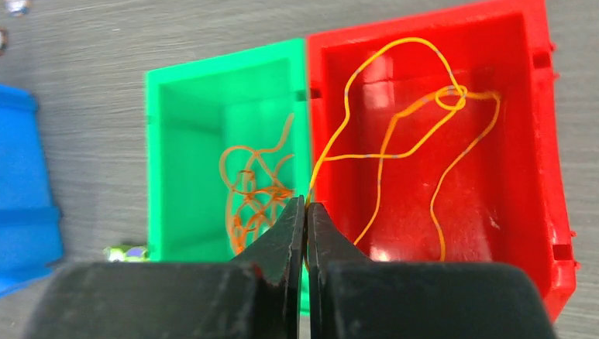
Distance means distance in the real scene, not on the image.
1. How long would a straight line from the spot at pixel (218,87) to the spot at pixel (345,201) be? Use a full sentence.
The straight-line distance between the spot at pixel (218,87) and the spot at pixel (345,201) is 126mm.
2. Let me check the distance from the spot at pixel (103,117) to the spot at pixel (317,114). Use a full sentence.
The distance of the spot at pixel (103,117) from the spot at pixel (317,114) is about 285mm.
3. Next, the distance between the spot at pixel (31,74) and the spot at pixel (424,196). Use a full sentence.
Measured in 3D, the distance from the spot at pixel (31,74) to the spot at pixel (424,196) is 473mm.
